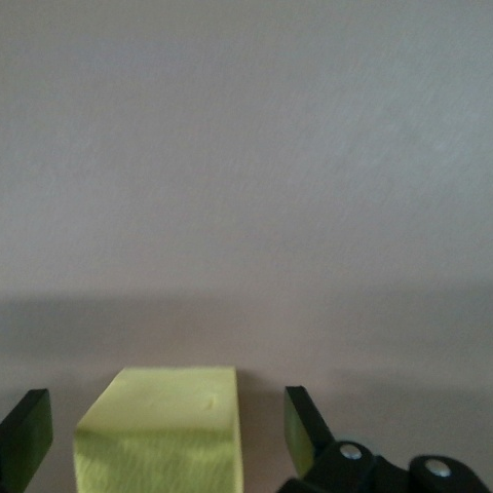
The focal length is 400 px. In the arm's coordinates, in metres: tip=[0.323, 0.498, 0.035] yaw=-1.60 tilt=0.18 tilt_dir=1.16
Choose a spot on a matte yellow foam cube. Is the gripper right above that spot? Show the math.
Matte yellow foam cube: pixel (160, 432)
Where the gripper would land: (169, 392)
Gap right in the picture ≈ 0.003 m
Gap up in the picture ≈ -0.002 m
Picture right, in the arm's axes = (cos(yaw), sin(yaw)) = (cos(-1.60), sin(-1.60)) = (-0.029, -1.000)
Picture up, in the arm's axes = (-sin(yaw), cos(yaw)) = (1.000, -0.029)
Move = gap right × picture right + gap up × picture up = 0.003 × (-0.029, -1.000) + (-0.002) × (1.000, -0.029) = (-0.002, -0.003) m
Goal = tip + move = (0.323, 0.498) + (-0.002, -0.003) = (0.321, 0.495) m
Distance to move = √((-0.002)² + (-0.003)²) = 0.004 m
Lined up (within 0.02 m)? 0.004 < 0.02, so yes
